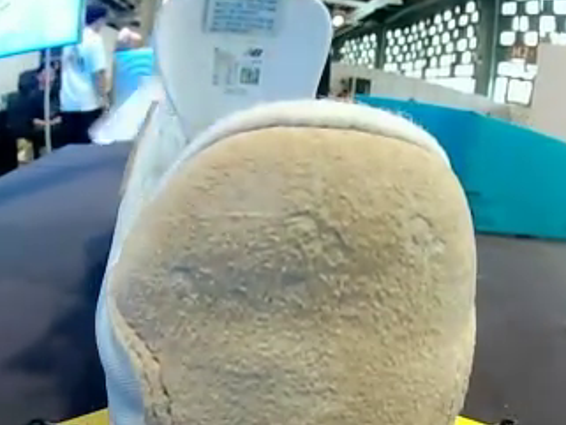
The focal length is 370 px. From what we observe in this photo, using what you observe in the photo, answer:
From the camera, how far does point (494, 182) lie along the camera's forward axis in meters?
0.384

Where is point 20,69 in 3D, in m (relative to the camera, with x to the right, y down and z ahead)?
(-2.603, -1.571, 2.879)

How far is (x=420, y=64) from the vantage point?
6.930 m

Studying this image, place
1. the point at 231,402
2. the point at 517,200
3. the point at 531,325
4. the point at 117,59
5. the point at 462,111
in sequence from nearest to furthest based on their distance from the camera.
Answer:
the point at 231,402 → the point at 531,325 → the point at 462,111 → the point at 517,200 → the point at 117,59

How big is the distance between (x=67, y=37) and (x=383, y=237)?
209.8 centimetres

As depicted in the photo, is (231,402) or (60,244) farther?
(60,244)

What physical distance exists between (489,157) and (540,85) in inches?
242.51

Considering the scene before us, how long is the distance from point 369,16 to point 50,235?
847.2 centimetres

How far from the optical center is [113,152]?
703mm

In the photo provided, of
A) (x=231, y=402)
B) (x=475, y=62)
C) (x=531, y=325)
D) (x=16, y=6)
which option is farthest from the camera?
(x=475, y=62)

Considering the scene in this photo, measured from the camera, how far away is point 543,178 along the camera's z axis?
395 millimetres

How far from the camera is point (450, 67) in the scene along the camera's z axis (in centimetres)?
641.5

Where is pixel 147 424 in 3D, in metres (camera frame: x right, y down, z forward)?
(-0.024, 0.036, 0.053)

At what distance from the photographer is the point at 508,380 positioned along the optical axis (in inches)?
6.39

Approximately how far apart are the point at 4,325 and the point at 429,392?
220 millimetres

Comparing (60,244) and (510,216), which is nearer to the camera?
(60,244)

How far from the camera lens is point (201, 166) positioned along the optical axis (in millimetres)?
59

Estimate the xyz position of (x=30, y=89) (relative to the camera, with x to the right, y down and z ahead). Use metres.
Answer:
(-2.336, -1.269, 2.790)

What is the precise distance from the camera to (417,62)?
7002 mm

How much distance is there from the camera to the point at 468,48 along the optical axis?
5.993m

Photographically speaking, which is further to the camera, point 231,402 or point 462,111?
point 462,111

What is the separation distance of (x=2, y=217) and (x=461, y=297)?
431 mm

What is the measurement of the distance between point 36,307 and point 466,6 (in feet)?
26.401
